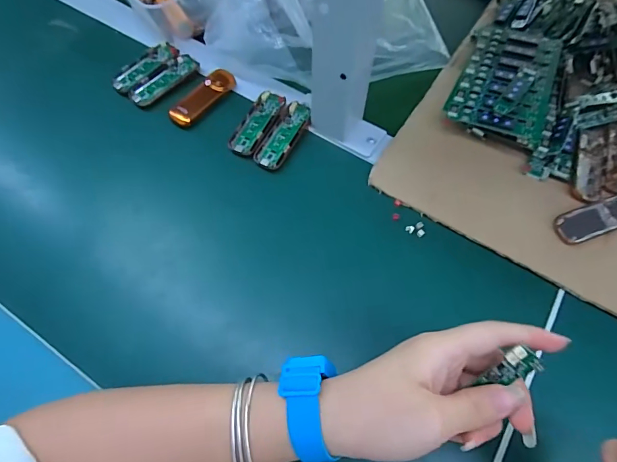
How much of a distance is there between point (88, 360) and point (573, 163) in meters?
1.28

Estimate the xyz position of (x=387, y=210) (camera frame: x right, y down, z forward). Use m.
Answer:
(0.075, -0.019, 0.360)

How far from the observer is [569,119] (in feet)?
1.25

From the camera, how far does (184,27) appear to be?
0.45 m

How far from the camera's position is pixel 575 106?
1.267 feet

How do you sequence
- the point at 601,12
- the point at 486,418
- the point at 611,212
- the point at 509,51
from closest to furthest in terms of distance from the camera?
1. the point at 486,418
2. the point at 611,212
3. the point at 509,51
4. the point at 601,12

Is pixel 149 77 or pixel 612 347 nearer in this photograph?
pixel 612 347

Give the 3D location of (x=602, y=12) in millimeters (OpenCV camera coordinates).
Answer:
(349, -261, 455)

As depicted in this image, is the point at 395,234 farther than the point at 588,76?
No

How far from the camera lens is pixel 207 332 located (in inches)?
38.66

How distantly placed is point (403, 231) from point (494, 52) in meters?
0.23

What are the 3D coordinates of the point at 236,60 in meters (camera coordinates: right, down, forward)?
(-0.079, -0.187, 0.421)

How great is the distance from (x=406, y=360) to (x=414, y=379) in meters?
0.01

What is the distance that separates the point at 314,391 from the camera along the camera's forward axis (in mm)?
211

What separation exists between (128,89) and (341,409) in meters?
0.39

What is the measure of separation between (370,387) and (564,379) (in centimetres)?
19.9

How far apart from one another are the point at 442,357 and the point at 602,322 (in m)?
0.20

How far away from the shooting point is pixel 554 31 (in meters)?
0.45

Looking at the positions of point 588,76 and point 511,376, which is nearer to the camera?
point 511,376

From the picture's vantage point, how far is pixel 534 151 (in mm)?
373

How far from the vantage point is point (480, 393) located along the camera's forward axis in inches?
8.23

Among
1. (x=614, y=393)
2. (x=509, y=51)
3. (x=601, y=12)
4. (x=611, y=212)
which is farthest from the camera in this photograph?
(x=601, y=12)

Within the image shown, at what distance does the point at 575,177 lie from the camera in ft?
1.18
